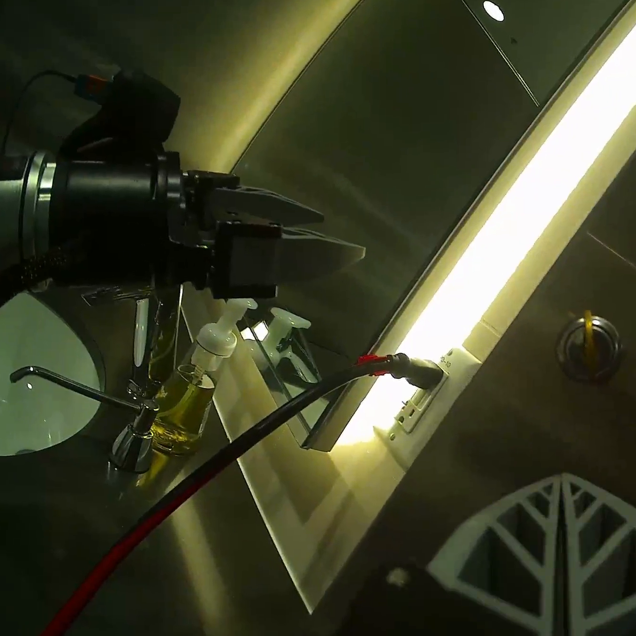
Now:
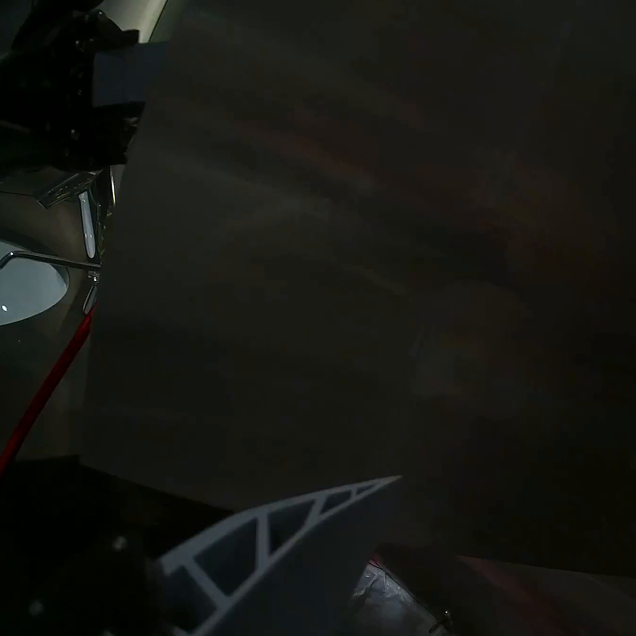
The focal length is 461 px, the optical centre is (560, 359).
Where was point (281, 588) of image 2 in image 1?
on the gripper
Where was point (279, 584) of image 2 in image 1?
on the gripper
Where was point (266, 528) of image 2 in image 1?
on the gripper
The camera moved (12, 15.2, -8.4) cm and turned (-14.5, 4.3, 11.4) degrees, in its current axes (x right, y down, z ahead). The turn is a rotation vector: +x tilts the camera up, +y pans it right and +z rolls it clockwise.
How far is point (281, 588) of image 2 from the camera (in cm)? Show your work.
Same point in image 1: it moves with the camera, so can't triangulate
Depth by eye ≈ 7.0 cm
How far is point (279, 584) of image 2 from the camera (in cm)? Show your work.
Same point in image 1: it moves with the camera, so can't triangulate
Depth by eye ≈ 6.9 cm
